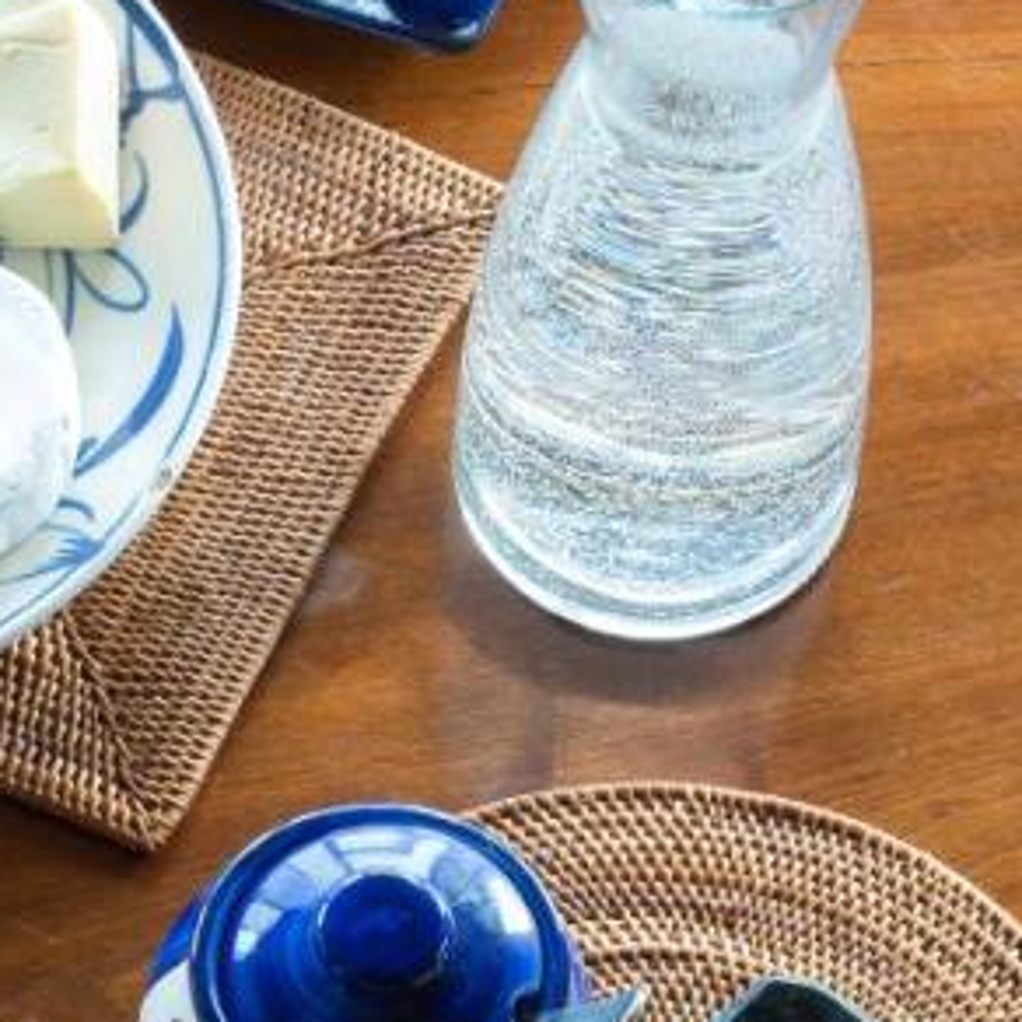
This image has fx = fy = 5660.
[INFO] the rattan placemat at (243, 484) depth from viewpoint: 1.3m
